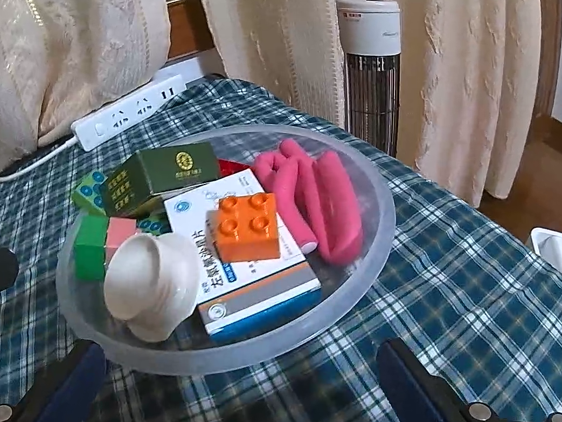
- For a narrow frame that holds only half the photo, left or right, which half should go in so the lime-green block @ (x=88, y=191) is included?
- Left
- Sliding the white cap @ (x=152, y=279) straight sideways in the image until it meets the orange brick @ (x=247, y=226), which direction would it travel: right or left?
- Right
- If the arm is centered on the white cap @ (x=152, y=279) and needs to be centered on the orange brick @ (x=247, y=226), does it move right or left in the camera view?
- Right
